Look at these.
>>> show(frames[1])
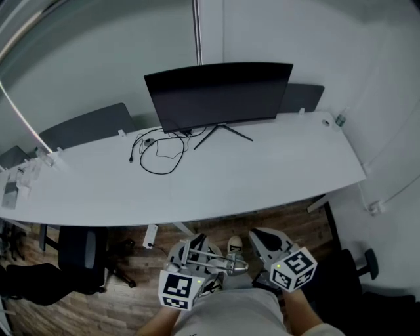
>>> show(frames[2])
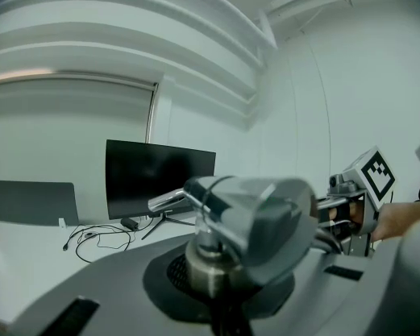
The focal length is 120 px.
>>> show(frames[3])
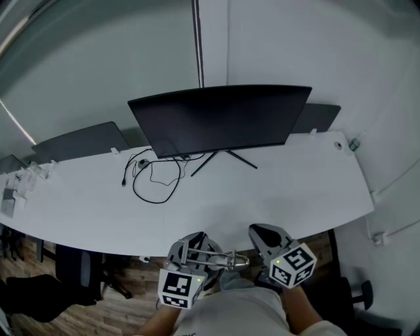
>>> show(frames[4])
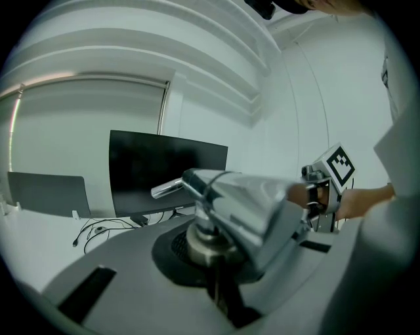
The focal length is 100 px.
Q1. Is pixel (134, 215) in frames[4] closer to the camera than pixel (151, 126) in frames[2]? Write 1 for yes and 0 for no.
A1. 1

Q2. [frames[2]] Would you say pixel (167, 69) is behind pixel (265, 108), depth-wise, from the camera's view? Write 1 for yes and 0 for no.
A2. 0

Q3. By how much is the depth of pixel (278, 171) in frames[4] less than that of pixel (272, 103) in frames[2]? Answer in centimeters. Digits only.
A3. 20.0

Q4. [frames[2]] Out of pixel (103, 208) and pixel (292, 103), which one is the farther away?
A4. pixel (292, 103)

